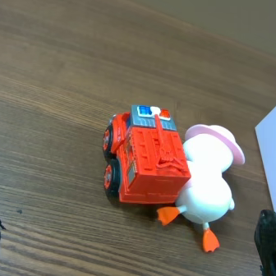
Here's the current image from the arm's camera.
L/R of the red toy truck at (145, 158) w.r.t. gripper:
right
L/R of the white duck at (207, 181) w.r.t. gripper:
right
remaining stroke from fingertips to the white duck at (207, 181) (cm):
12
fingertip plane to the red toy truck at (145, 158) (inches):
4
